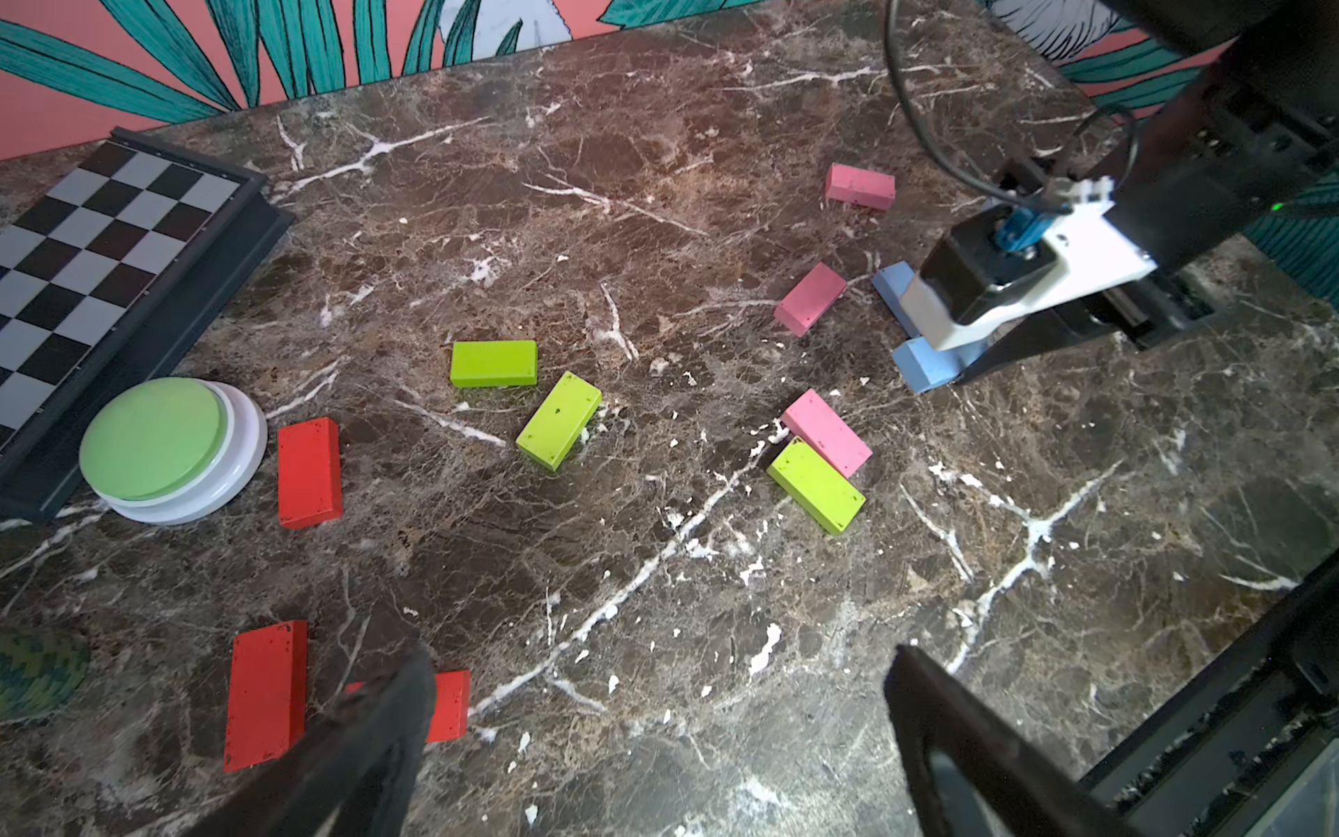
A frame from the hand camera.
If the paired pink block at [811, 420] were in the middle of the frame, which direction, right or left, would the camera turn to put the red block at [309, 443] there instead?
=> Left.
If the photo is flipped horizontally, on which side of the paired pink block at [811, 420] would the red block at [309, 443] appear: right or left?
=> Right.
